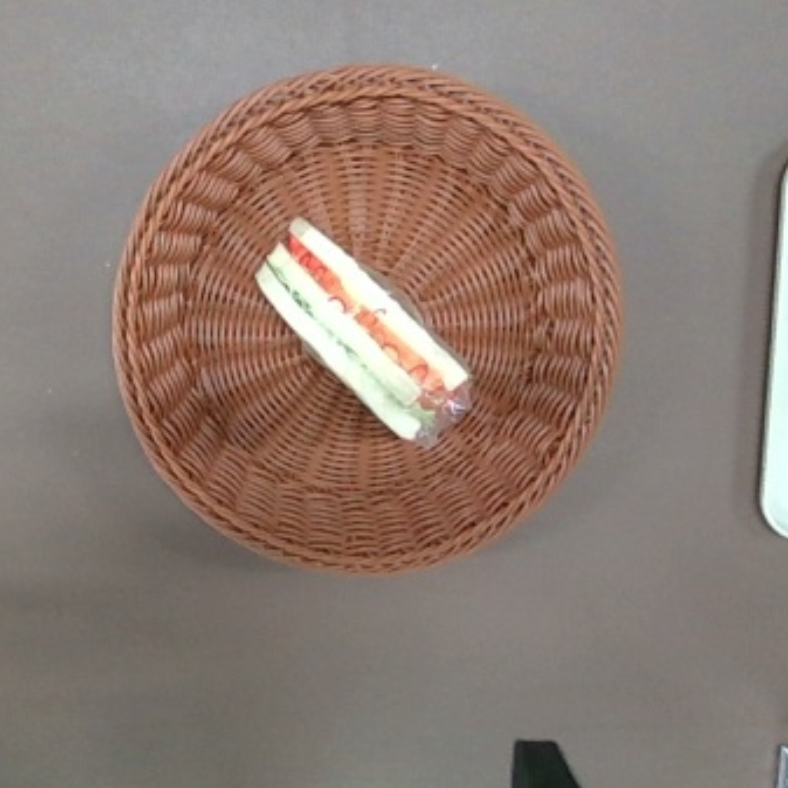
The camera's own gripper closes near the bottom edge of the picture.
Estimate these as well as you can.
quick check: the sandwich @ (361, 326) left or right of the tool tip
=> right
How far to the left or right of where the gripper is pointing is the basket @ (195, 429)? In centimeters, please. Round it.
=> 6 cm left
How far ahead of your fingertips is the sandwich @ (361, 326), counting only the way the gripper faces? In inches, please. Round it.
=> approximately 13 in
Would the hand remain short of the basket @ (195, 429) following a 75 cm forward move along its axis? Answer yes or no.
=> no
